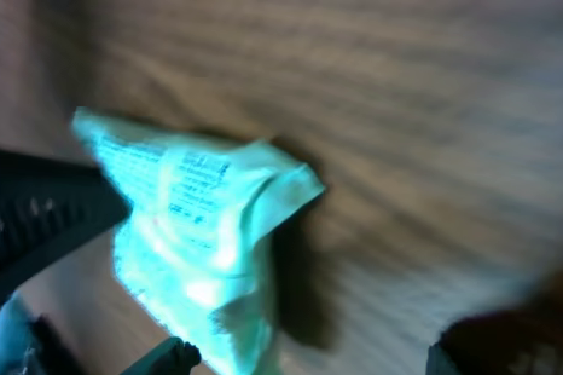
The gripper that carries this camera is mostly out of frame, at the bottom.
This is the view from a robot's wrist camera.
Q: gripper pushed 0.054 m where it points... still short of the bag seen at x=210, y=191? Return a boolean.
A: False
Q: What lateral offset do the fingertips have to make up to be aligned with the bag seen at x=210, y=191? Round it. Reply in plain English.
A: I need to move sideways to line up with the bag seen at x=210, y=191, and the move is 3 cm to the left.
